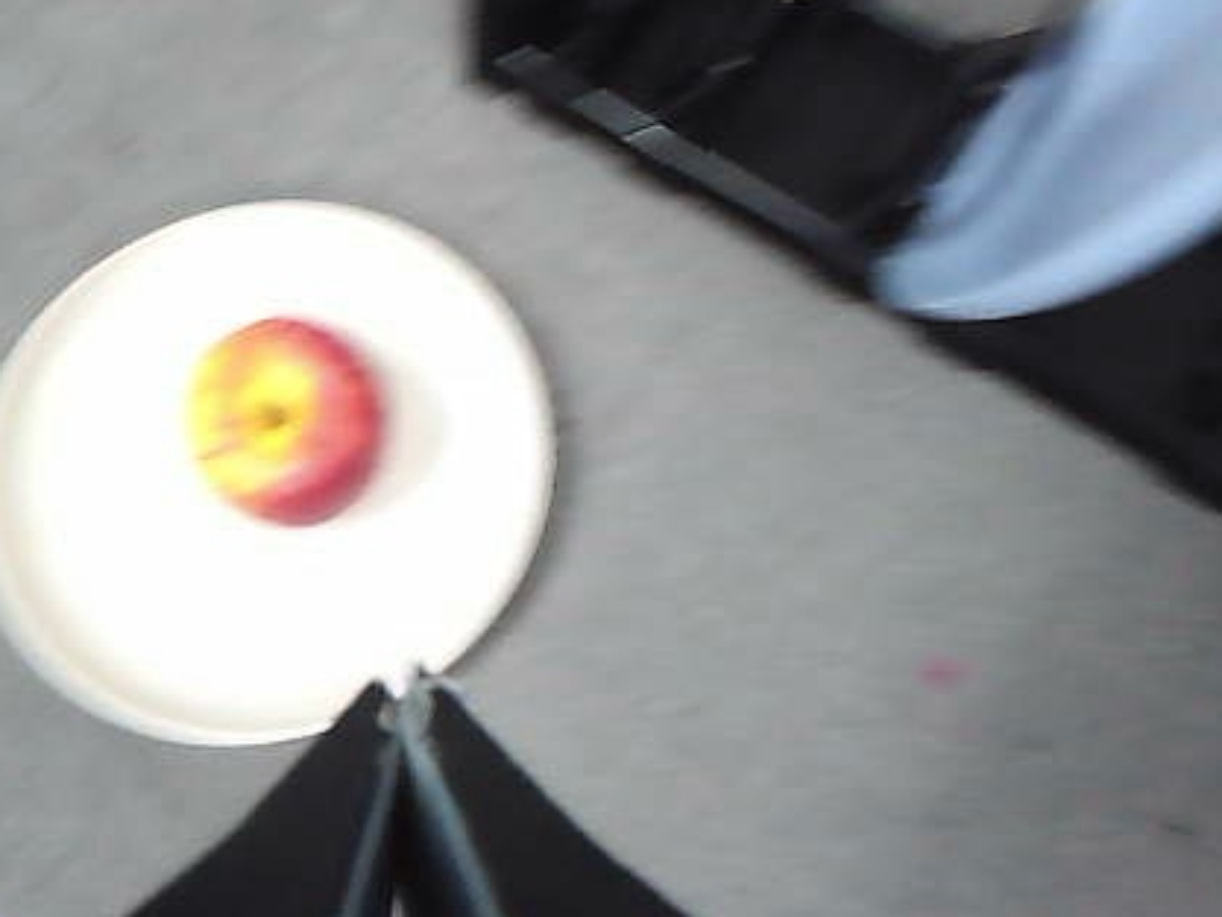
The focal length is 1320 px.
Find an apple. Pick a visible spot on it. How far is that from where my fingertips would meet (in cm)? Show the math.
Where the fingertips would meet: at (417, 711), depth ≈ 13.4 cm
Apple: at (282, 399), depth ≈ 43.7 cm
Forward = object depth - fingertip depth = 43.7 - 13.4 = 30.3 cm
Right of the fingertips ≈ -4.5 cm
Down from the fingertips ≈ -4.5 cm
Straight-line distance = √(forward² + right² + down²) = √(30.3² + (-4.5)² + (-4.5)²) = 31.0 cm
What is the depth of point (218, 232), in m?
0.503
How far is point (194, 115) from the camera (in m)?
0.547
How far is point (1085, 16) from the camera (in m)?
0.502
